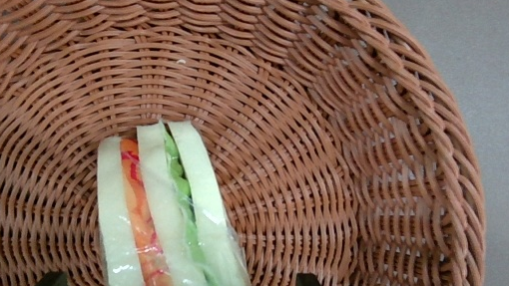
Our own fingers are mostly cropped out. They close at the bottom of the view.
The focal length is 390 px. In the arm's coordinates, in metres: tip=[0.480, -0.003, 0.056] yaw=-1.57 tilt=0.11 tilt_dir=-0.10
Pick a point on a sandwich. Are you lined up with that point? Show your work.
Sandwich: pixel (175, 252)
Spot straight below the gripper: (184, 280)
Error right in the picture ≈ -0.002 m
Error up in the picture ≈ 0.016 m
Picture right, in the arm's axes = (cos(yaw), sin(yaw)) = (cos(-1.57), sin(-1.57)) = (0.001, -1.000)
Picture up, in the arm's axes = (-sin(yaw), cos(yaw)) = (1.000, 0.001)
Move = error right · picture right + error up · picture up = -0.002 · (0.001, -1.000) + 0.016 · (1.000, 0.001) = (0.016, 0.002) m
Target = tip + move = (0.480, -0.003) + (0.016, 0.002) = (0.496, -0.001) m
Length of the move = √(0.016² + 0.002²) = 0.016 m
Lined up (within 0.02 m)? 0.016 < 0.02, so yes
